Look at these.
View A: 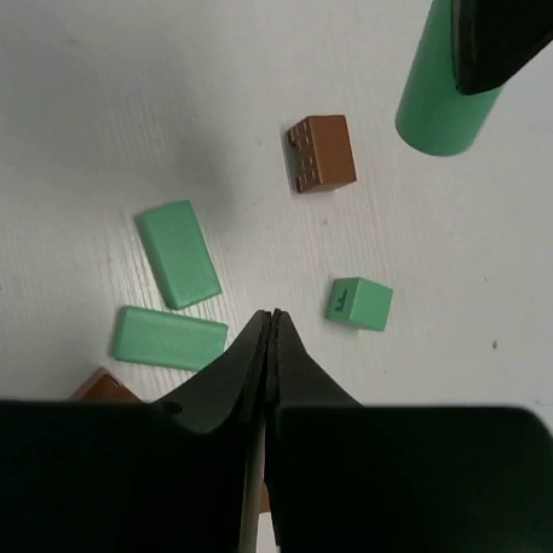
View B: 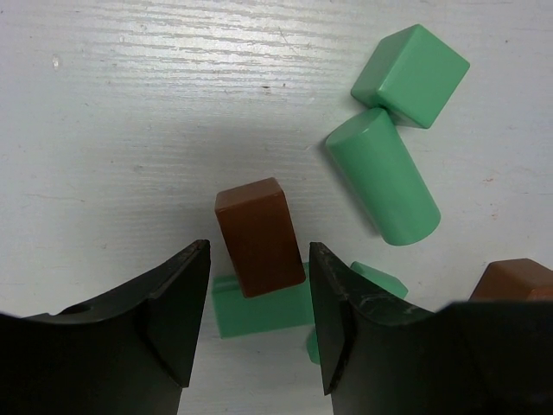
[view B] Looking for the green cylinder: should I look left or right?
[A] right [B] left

A

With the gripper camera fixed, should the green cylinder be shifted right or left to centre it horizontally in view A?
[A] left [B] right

A

